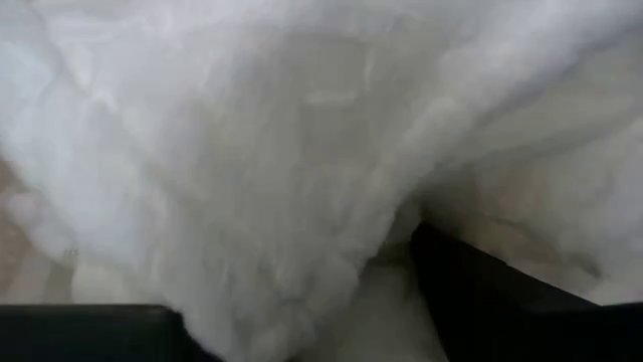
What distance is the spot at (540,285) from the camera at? 0.066 meters
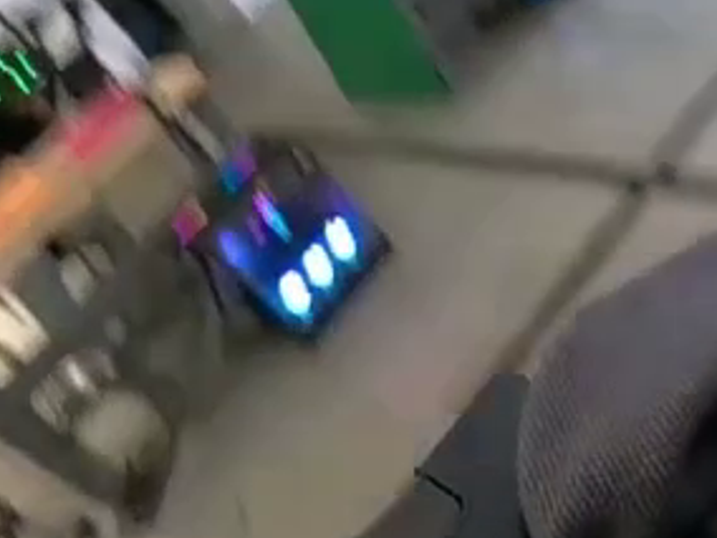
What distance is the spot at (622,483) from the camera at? 0.071 meters
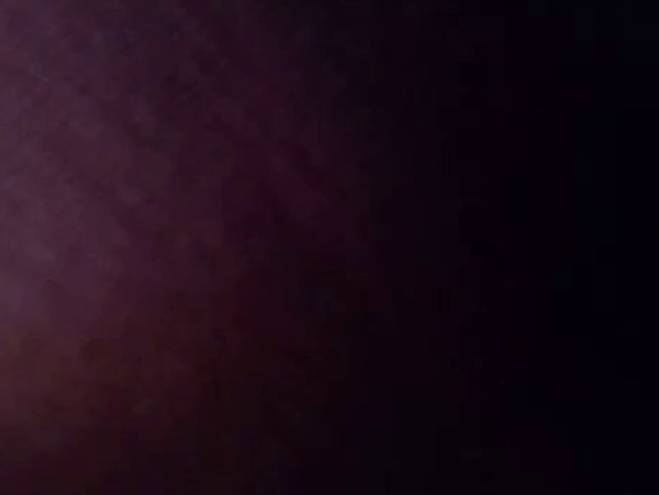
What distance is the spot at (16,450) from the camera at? 0.026 meters
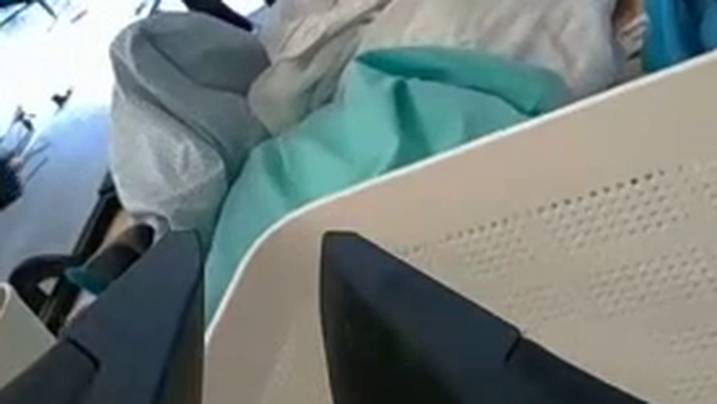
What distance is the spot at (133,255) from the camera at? 0.567 meters
